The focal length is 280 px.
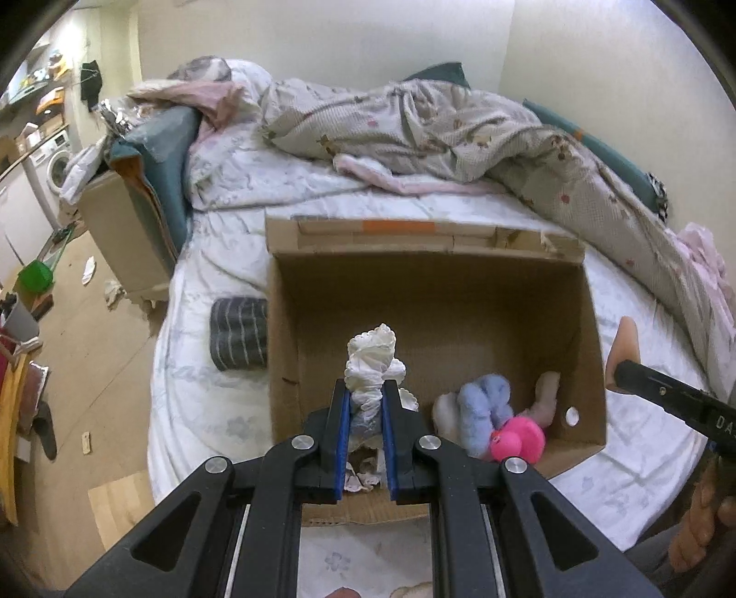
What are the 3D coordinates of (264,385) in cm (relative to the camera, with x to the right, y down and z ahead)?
(-10.8, 7.8, 28.5)

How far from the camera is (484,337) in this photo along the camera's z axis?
0.291 meters

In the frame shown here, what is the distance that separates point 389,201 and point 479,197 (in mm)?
231

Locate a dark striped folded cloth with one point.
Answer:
(239, 331)

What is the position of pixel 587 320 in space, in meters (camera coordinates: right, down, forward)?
(0.215, 0.007, 0.212)

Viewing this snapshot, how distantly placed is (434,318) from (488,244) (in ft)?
0.578

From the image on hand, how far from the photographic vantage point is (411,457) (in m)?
0.074

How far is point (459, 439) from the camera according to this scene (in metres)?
0.220

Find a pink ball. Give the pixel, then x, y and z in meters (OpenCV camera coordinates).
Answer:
(518,439), at (0.130, 0.108, 0.198)

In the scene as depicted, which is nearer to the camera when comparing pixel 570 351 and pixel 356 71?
pixel 570 351

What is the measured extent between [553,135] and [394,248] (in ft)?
1.959

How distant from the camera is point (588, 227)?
0.500 meters

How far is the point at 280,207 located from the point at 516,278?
0.434m

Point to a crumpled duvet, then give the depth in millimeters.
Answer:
(414, 124), 591 millimeters

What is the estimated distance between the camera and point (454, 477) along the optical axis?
0.063m

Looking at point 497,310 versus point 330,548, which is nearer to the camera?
point 330,548

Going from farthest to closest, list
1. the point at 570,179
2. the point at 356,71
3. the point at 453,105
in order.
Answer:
1. the point at 356,71
2. the point at 453,105
3. the point at 570,179

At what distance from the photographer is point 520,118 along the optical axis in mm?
566

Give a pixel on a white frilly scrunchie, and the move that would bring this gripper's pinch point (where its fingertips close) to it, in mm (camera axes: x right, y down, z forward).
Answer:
(373, 364), offset (4, -14, -15)

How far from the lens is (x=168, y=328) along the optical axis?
1.042 feet

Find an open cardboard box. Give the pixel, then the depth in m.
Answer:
(433, 276), 0.240 m

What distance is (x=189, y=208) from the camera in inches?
17.99
